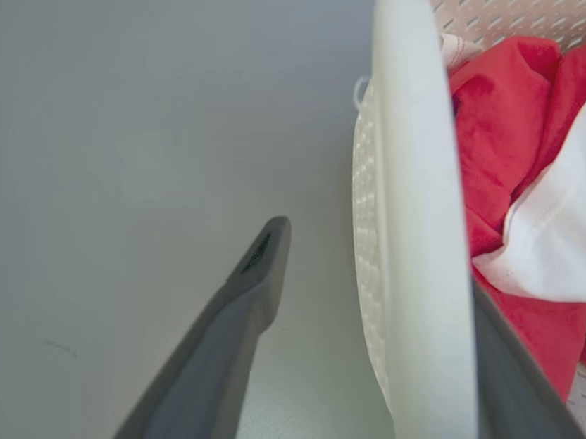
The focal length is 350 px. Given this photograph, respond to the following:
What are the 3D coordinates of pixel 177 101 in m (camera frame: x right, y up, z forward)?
(-0.064, 0.067, 0.201)

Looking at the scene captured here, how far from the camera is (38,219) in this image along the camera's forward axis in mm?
197

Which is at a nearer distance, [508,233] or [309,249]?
[508,233]

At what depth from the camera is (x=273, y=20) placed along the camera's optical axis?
20.5cm

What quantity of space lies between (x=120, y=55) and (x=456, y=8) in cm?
17.5

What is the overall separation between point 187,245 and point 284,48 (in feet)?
0.423

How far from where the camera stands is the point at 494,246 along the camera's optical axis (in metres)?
0.129

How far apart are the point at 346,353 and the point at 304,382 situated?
0.030 meters

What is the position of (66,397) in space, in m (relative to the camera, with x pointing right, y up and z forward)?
(-0.120, -0.096, 0.199)

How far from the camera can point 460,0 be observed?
4.82 inches

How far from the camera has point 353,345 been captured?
209 millimetres

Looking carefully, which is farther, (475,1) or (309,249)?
(309,249)

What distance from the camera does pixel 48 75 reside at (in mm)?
196

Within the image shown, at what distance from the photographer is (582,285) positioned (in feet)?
0.408

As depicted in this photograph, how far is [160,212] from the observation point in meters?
0.201

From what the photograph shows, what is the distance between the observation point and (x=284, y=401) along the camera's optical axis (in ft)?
0.681

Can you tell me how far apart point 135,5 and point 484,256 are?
225 mm

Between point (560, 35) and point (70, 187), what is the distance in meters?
0.257

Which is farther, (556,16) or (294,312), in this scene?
(294,312)

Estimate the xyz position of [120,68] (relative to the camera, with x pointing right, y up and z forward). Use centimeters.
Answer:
(-9.5, 8.4, 19.9)

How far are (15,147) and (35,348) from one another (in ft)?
0.351
